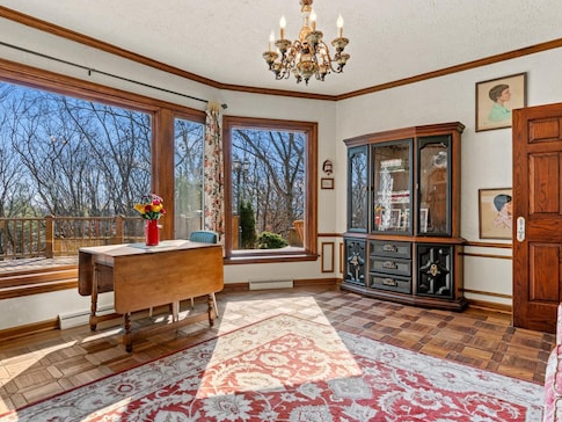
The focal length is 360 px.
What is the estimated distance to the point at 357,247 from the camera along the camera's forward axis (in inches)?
170

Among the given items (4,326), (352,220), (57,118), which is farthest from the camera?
(352,220)

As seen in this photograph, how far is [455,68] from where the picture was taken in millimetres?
3935

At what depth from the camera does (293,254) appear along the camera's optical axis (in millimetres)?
4643

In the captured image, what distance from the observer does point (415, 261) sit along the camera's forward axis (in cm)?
387

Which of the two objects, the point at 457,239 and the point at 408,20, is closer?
the point at 408,20

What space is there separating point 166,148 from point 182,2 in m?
1.48

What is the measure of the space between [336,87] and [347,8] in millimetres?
1777

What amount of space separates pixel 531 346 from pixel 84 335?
11.1 ft

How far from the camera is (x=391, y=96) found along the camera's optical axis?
14.5 ft

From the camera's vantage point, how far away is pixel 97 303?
3.07m

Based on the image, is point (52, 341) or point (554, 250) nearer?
point (52, 341)

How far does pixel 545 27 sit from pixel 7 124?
4.42m

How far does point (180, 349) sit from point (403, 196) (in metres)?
2.85

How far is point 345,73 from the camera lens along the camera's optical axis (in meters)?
4.06

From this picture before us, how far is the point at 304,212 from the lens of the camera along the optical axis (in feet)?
15.7

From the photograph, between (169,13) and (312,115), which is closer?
(169,13)

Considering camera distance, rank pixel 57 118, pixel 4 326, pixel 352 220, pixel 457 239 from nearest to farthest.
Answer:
pixel 4 326 → pixel 57 118 → pixel 457 239 → pixel 352 220

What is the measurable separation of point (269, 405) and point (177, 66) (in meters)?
3.29

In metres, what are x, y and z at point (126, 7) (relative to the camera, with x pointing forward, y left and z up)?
(2.59, 1.14, 1.50)

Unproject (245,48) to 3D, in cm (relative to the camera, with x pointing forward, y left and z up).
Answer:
(333, 34, 150)

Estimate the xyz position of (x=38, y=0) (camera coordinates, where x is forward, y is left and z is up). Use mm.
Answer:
(2450, 1726, 1497)

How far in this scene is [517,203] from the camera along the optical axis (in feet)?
10.5
